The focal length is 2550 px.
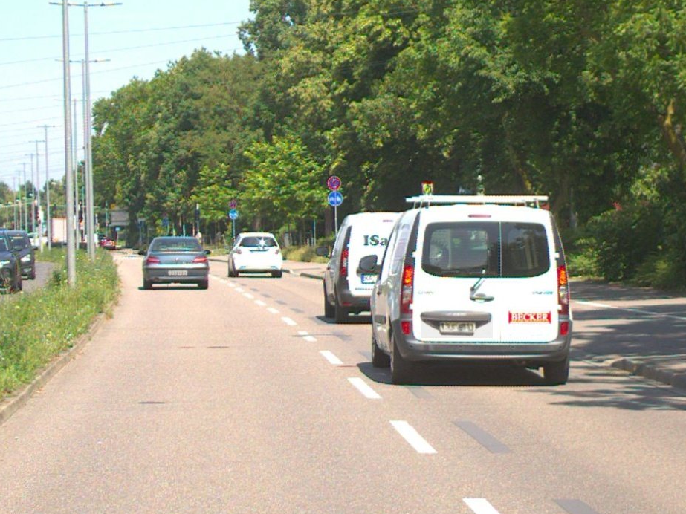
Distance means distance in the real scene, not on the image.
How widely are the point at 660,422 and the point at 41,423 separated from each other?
4.94 m

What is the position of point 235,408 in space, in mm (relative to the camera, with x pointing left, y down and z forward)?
(914, 1291, 21785)

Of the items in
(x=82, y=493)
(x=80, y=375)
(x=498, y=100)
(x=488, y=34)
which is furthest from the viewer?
(x=498, y=100)

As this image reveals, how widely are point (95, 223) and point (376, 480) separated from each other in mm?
35817

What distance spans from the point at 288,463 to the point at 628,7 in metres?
34.1

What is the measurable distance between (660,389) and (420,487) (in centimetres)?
995

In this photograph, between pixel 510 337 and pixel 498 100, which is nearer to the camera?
pixel 510 337

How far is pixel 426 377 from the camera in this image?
79.9 ft

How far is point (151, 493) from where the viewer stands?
14.8 metres

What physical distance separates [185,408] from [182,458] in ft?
16.0

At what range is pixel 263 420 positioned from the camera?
20.3m

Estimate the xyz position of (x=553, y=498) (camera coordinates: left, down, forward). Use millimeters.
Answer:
(-1189, 1359, 14438)

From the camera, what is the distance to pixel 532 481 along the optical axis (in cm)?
1552

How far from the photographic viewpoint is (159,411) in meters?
21.3

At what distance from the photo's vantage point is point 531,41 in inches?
2189

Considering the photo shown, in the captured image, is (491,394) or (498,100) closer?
(491,394)

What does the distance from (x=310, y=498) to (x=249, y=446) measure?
347 cm

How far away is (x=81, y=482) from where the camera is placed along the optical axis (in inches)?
605

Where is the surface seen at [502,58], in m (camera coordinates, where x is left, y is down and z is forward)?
(-3.92, -4.84, 62.60)

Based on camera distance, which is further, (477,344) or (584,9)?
(584,9)

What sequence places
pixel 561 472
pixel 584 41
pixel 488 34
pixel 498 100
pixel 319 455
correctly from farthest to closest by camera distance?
pixel 498 100 → pixel 488 34 → pixel 584 41 → pixel 319 455 → pixel 561 472

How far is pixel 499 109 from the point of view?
220ft

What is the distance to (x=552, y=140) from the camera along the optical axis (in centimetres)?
7688
